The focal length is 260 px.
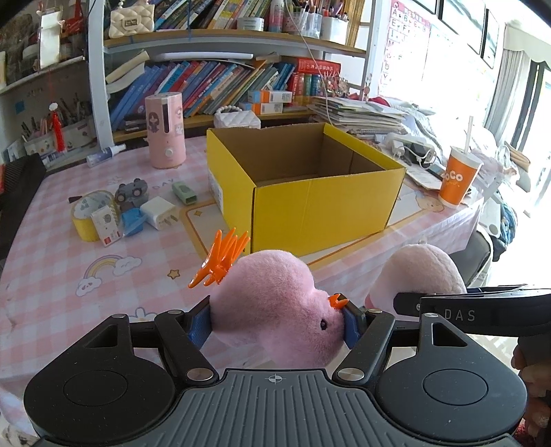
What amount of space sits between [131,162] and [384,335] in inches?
25.85

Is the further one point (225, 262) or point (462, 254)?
point (462, 254)

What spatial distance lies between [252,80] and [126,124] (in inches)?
16.98

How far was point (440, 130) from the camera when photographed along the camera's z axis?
141.9 centimetres

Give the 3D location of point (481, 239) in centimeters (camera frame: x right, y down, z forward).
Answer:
(73.7, 0.5, 71.5)

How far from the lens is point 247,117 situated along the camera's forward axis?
70.2 centimetres

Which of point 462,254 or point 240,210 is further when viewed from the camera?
point 462,254

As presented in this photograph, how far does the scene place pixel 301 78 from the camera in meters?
0.85

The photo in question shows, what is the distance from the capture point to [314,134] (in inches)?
18.96

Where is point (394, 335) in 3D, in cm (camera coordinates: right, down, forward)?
(4.4, 3.7, 8.4)

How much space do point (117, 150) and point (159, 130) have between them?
219mm

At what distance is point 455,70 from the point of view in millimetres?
1470

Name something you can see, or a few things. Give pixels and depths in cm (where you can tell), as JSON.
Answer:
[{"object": "yellow tape roll", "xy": [84, 215]}, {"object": "pink plush toy", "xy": [272, 296], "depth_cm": 11.0}, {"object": "grey toy", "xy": [131, 196], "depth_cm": 36.6}, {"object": "orange cup", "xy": [460, 179], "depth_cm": 46.2}, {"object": "white charger", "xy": [158, 213], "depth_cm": 35.3}, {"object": "green case", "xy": [184, 193], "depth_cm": 41.7}]

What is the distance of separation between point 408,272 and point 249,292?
14.2 cm

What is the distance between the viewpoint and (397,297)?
0.19 metres

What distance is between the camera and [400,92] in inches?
54.47

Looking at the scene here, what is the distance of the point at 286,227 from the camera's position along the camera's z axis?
0.980 ft

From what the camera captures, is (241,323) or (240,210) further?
(240,210)
